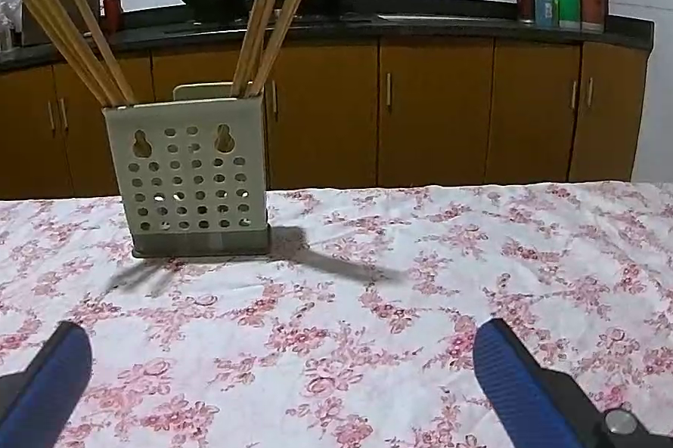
Compute the depth of the pale perforated utensil holder in camera coordinates. Report lengths in cm. Answer in JSON.
Answer:
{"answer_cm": 37.9}
Is the pale perforated utensil holder more than 27 centimetres in width? Answer in JSON.
Answer:
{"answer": false}
